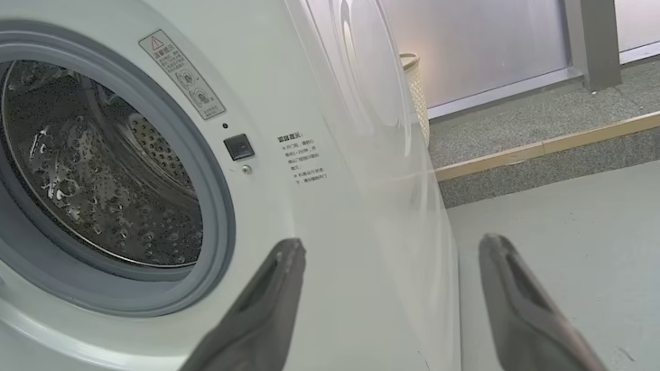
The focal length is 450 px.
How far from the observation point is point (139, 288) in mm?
569

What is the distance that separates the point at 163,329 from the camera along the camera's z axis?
56.3 centimetres

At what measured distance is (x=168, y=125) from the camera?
1.341 ft

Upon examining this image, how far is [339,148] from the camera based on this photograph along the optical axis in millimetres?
373

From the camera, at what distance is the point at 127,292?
56.4 cm

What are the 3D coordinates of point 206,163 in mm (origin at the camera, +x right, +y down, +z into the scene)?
(-111, -19, 422)

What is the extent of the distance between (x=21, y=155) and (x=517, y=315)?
65.7cm

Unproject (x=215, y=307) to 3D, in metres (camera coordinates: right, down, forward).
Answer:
(-0.128, 0.138, 0.521)

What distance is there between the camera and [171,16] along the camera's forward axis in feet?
1.148

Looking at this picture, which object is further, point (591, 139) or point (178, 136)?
point (591, 139)

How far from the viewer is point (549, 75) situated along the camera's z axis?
1207mm

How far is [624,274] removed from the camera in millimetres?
705

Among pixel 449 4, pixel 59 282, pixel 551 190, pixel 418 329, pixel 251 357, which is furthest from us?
pixel 449 4

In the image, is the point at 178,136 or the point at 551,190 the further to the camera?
the point at 551,190

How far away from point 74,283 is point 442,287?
1.573ft

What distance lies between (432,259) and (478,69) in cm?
83.6

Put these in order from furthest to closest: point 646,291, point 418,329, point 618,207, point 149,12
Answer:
point 618,207 > point 646,291 > point 418,329 > point 149,12

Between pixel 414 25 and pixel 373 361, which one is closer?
pixel 373 361

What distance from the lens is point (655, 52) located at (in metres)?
1.078

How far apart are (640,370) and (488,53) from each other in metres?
0.934

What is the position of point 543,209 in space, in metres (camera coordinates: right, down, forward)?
(0.476, 0.055, 0.945)

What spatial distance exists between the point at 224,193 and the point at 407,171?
24.6cm

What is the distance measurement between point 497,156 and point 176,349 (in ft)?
2.543
